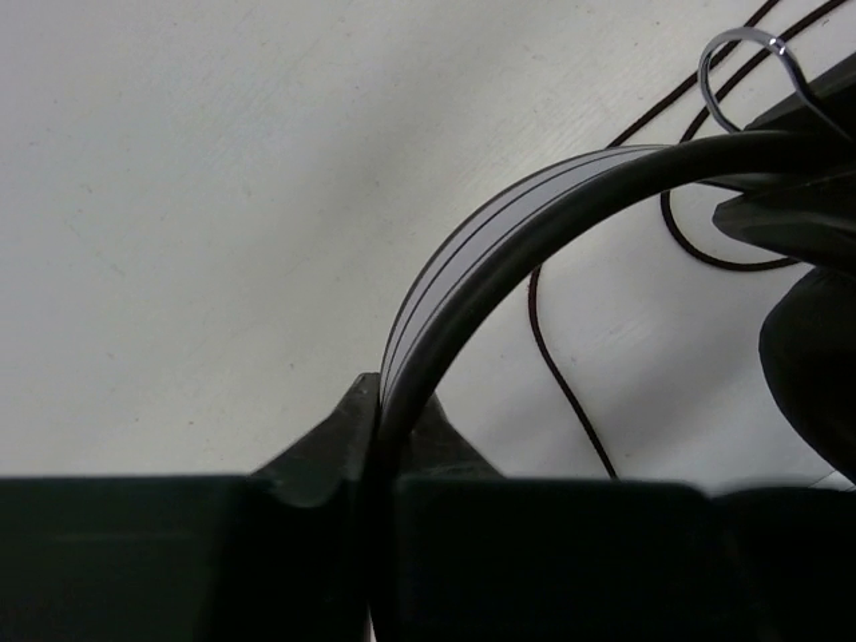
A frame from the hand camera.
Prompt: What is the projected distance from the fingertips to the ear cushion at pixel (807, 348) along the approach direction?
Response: 0.6 cm.

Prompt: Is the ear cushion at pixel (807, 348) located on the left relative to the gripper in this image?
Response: No.

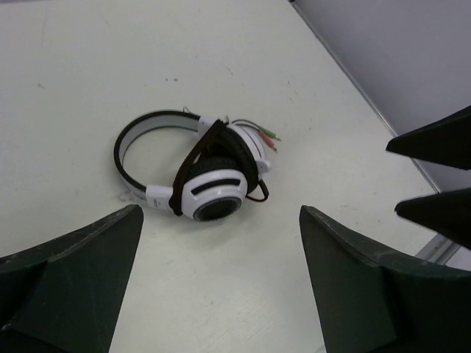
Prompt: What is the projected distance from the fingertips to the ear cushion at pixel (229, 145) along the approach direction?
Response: 19.0 cm.

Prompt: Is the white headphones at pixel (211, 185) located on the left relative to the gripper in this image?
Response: Yes.

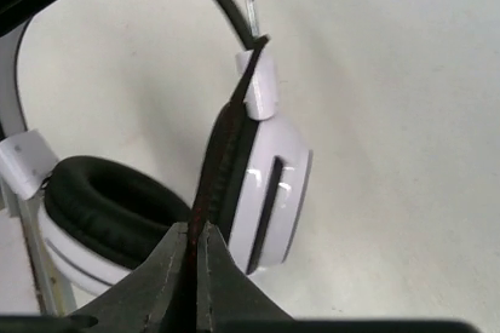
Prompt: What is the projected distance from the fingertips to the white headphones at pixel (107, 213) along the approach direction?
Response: 6.2 cm.

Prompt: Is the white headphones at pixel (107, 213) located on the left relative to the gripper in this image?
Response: Yes.

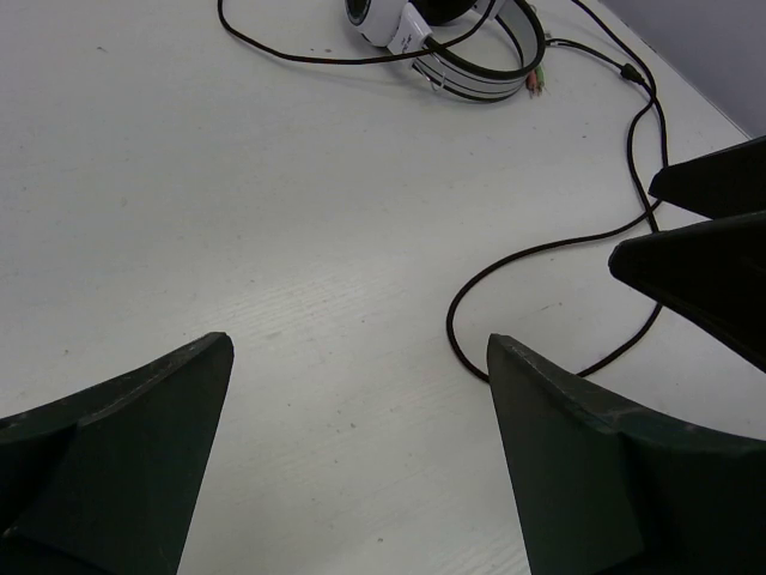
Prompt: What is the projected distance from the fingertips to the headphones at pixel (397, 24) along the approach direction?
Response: 37.6 cm.

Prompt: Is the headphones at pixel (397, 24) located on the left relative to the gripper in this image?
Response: No.

